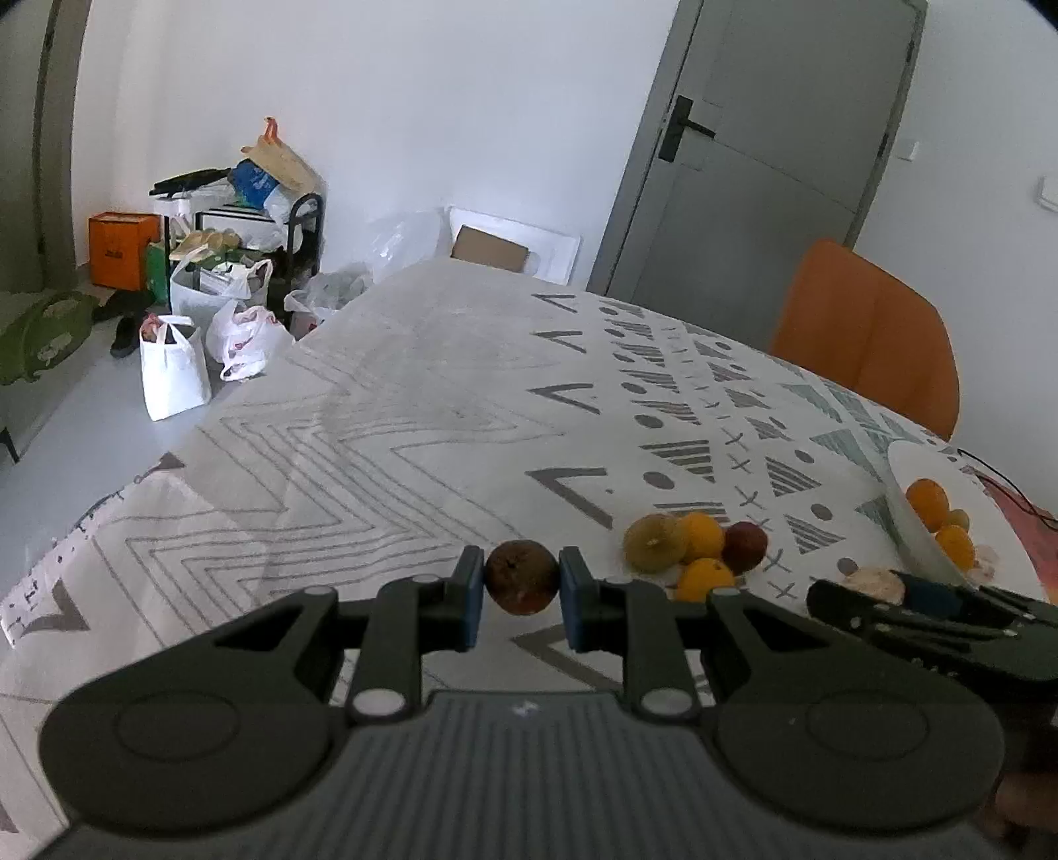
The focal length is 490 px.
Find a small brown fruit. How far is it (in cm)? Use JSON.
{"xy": [655, 542], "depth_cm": 19.8}
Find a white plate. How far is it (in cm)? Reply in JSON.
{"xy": [912, 461], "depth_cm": 32.1}
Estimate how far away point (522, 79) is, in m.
1.255
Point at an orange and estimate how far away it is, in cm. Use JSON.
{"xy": [703, 530], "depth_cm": 21.2}
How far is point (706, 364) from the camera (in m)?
0.411
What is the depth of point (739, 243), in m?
1.488
